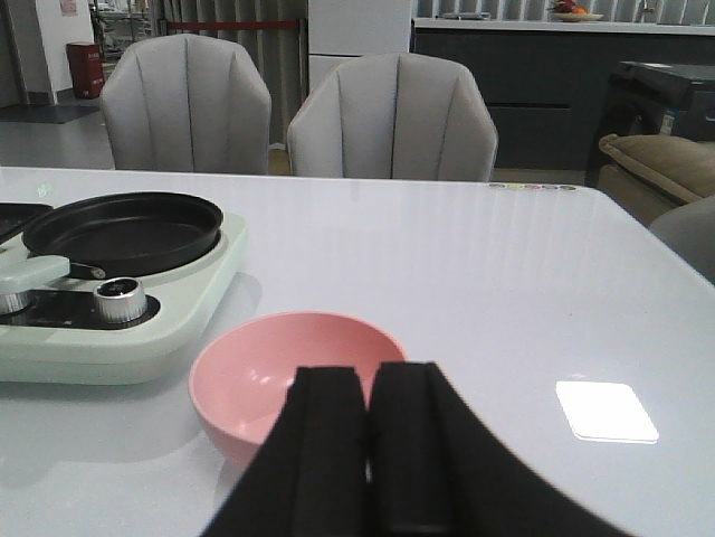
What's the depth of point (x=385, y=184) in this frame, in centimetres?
88 centimetres
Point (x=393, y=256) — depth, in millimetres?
627 millimetres
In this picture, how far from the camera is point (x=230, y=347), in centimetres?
36 centimetres
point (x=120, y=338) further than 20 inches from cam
nope
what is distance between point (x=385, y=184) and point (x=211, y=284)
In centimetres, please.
50 centimetres
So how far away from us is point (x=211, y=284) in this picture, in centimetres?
43 centimetres
